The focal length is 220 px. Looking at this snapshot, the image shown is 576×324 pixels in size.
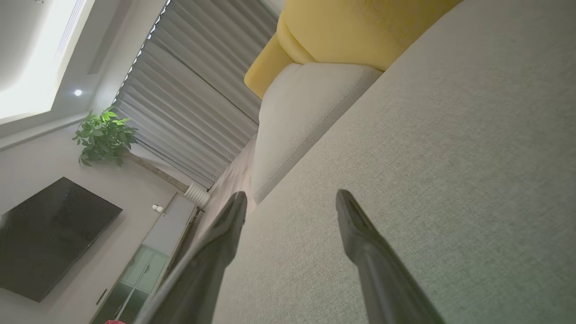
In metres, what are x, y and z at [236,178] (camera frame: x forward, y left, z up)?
(2.943, 0.695, 0.020)

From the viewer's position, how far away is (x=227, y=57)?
132.69 inches

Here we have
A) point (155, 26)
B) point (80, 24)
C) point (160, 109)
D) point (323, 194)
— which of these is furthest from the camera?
point (160, 109)

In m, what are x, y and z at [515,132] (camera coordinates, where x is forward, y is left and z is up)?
(0.159, -0.170, 0.036)

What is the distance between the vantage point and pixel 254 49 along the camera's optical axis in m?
3.352

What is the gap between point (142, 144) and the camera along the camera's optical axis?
3.879m

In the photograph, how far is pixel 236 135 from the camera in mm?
3935

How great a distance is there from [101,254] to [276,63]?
2.858m

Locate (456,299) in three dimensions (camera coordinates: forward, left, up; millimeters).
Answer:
(134, -105, -75)

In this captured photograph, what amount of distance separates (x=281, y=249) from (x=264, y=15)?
3.795 meters

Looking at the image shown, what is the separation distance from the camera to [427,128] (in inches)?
8.93

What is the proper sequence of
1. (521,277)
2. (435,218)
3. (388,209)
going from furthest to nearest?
(388,209)
(435,218)
(521,277)

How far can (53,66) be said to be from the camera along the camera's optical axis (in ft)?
7.408

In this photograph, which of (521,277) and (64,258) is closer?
(521,277)

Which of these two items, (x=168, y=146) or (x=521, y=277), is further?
(x=168, y=146)

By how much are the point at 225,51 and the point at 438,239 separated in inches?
153.48

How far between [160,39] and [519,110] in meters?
4.201

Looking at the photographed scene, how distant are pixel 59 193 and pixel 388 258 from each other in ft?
10.982

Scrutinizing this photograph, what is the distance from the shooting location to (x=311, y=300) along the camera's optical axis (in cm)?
21.6

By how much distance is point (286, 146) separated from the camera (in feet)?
2.316

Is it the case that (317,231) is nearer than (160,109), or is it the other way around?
(317,231)

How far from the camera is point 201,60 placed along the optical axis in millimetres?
3367

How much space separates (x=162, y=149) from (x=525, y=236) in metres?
4.541
